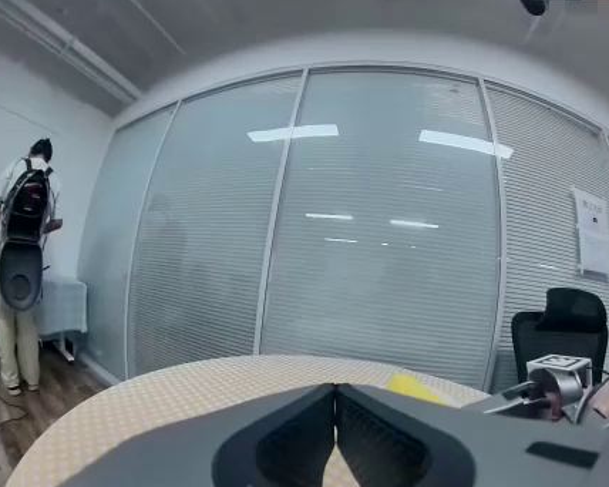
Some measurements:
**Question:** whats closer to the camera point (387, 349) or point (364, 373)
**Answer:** Point (364, 373).

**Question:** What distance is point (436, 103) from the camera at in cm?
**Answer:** About 101.9 centimetres.

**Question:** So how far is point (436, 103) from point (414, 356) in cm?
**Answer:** About 135.8 centimetres.

